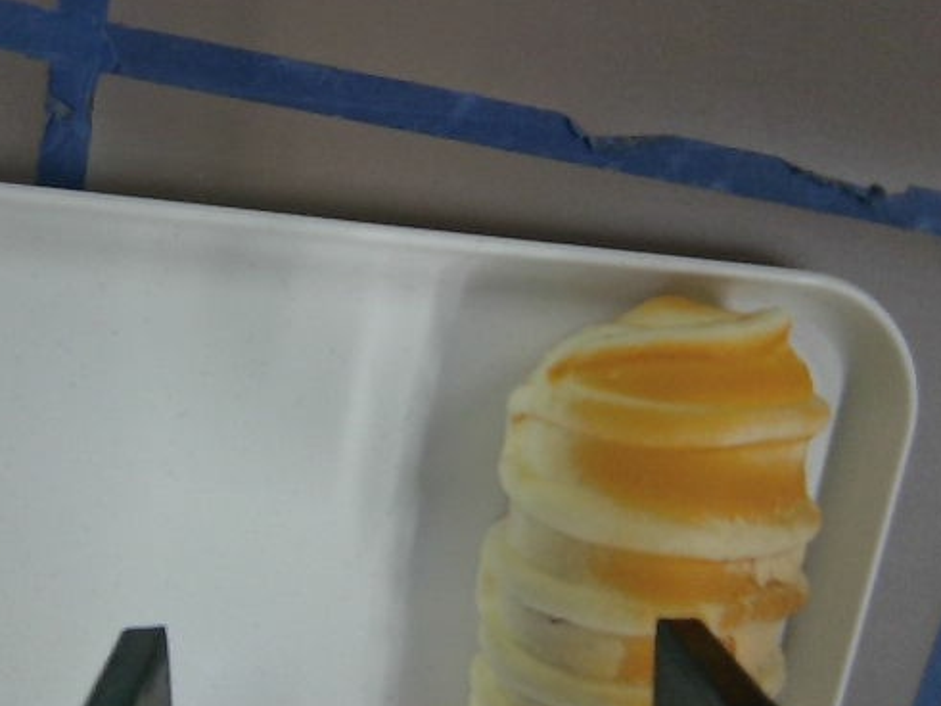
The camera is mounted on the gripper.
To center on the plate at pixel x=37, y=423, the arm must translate left.
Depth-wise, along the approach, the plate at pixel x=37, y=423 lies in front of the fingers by 38 mm.
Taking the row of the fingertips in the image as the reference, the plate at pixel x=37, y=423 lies above it.
